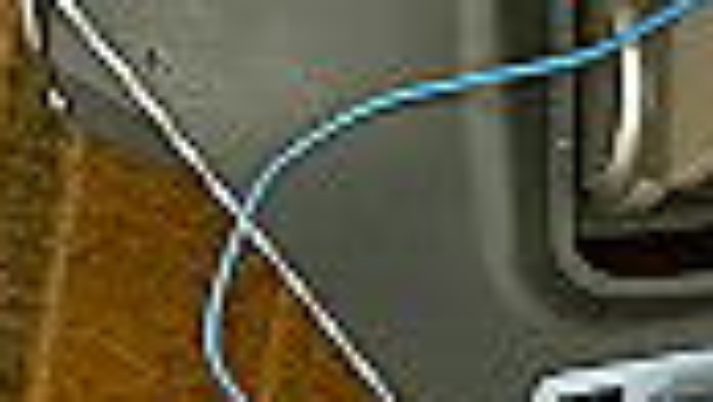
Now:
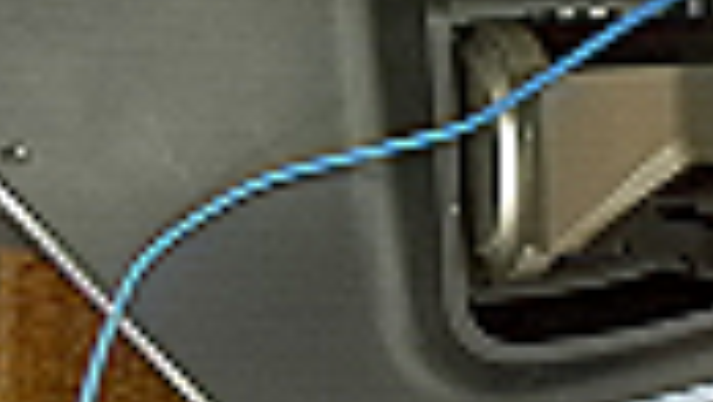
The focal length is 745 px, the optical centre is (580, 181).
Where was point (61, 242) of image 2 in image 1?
[195, 145]
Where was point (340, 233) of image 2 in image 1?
[453, 157]
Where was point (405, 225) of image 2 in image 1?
[517, 153]
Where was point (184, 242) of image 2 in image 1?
[314, 151]
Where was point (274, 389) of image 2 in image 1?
[385, 302]
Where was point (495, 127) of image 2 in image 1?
[620, 56]
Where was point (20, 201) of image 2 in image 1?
[160, 104]
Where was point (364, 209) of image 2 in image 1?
[479, 133]
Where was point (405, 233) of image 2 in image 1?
[516, 161]
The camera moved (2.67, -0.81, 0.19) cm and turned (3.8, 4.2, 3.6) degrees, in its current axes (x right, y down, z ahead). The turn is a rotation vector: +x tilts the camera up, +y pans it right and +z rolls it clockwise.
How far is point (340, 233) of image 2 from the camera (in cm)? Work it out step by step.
In image 1: (453, 157)
Lens distortion: small
With the camera's turn undone = (453, 157) rotated by (-3.8, -4.2, -3.6) degrees = (396, 216)
Shift in x = 396 - 340 = 56 px
Pixels from centre = 396 - 580 = -184 px
Depth = (focal length * move right - pixels from centre * move ahead) / shift = (745 * 2.67 - (-184) * 0.19) / 56 = (1989.15 - (-34.96)) / 56 = 2024.11 / 56 = 36.1 cm
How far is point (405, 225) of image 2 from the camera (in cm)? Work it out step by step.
In image 1: (517, 153)
Lens distortion: small
With the camera's turn undone = (517, 153) rotated by (-3.8, -4.2, -3.6) degrees = (461, 208)
Shift in x = 461 - 405 = 56 px
Pixels from centre = 461 - 580 = -119 px
Depth = (focal length * move right - pixels from centre * move ahead) / shift = (745 * 2.67 - (-119) * 0.19) / 56 = (1989.15 - (-22.61)) / 56 = 2011.76 / 56 = 35.9 cm
